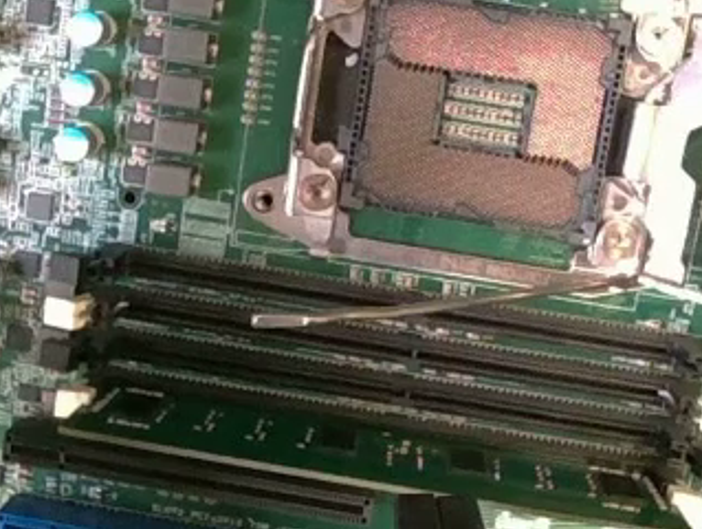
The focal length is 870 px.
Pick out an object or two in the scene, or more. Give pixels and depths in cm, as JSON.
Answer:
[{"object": "ram", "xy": [386, 446], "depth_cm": 20.3}]

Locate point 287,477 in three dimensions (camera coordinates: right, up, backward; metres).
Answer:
(-0.015, -0.050, -0.211)

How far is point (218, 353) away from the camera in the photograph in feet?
0.695

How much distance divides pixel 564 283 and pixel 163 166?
0.319 feet

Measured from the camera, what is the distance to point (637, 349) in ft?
0.668

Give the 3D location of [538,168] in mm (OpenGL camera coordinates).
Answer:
(43, 22, -199)

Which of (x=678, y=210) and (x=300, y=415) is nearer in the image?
(x=678, y=210)

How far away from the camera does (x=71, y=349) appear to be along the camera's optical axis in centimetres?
19.8

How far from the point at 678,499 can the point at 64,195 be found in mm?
163

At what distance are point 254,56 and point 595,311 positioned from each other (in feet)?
0.329

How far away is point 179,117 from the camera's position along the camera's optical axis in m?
0.200

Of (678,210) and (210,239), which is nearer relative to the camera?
(678,210)

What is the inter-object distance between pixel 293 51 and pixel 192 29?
0.078 feet

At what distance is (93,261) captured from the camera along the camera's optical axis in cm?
19.5

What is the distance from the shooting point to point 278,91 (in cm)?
20.1

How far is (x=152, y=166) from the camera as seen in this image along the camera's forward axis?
7.86 inches

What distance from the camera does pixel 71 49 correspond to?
0.662ft
